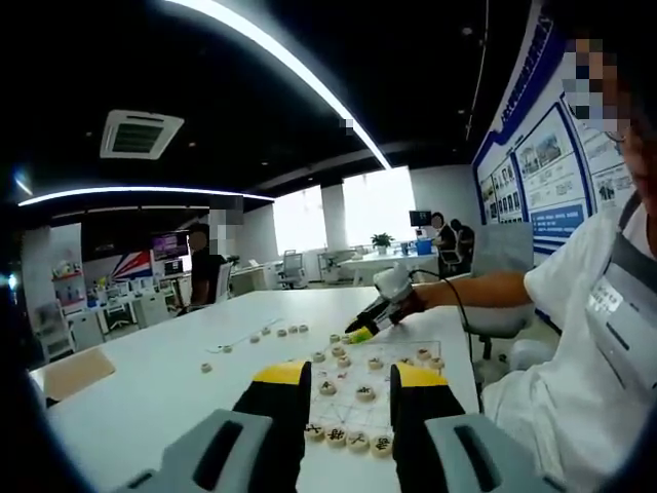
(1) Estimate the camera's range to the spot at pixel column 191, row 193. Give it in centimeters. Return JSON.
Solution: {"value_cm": 416.4}
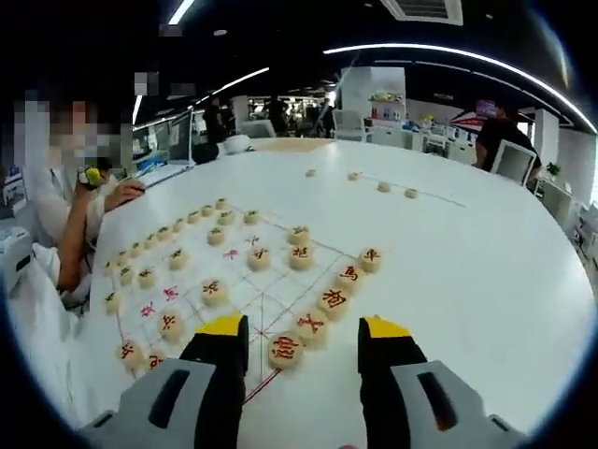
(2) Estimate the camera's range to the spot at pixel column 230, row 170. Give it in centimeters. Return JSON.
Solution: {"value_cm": 60.2}
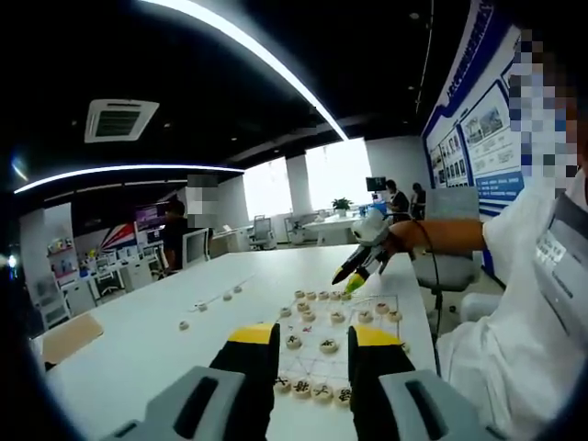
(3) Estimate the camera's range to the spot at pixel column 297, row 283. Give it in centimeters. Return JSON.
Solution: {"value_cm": 58.9}
